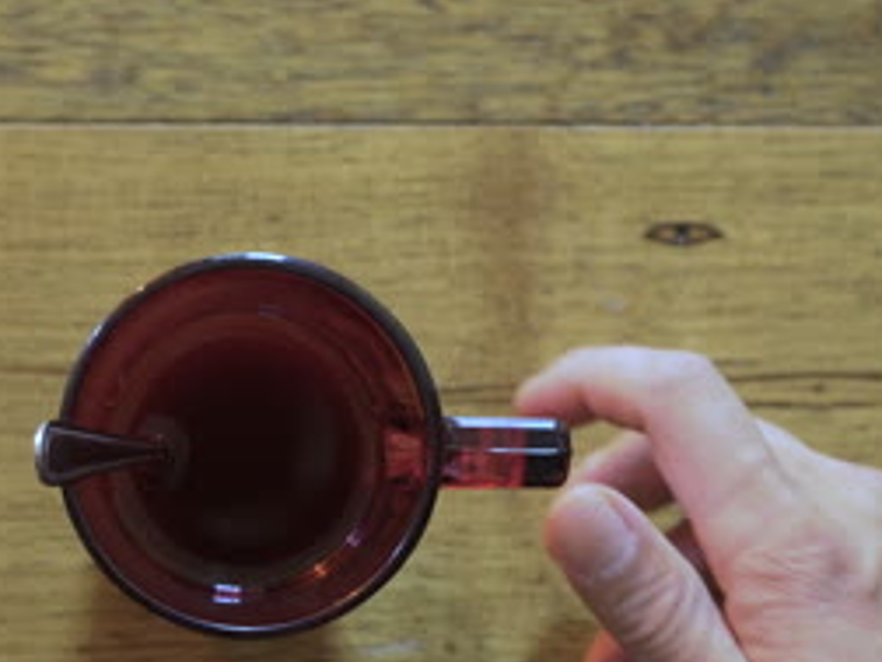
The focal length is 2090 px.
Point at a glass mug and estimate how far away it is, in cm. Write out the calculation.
Position in the image: (267, 443)
Edges: (36, 443), (568, 450)
Size in pixels = sqrt((568 - 36)^2 + (450 - 443)^2) = 532 px
Real size: about 11.8 cm
Distance from the camera = focal length * real size / size in pixels = 2090 * 11.8 / 532 = 46.4 cm
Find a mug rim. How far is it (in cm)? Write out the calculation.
Position in the image: (418, 383)
Edges: (264, 253), (285, 632)
Size in pixels = sqrt((285 - 264)^2 + (632 - 253)^2) = 380 px
Real size: about 8.0 cm
Distance from the camera = focal length * real size / size in pixels = 2090 * 8.0 / 380 = 44.0 cm
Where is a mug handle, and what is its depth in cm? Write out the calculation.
Position in the image: (505, 453)
Edges: (446, 453), (572, 450)
Size in pixels = sqrt((572 - 446)^2 + (453 - 450)^2) = 126 px
Real size: about 2.7 cm
Distance from the camera = focal length * real size / size in pixels = 2090 * 2.7 / 126 = 44.8 cm
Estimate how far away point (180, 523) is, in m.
0.466
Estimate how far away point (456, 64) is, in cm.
53.1
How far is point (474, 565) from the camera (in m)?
0.526
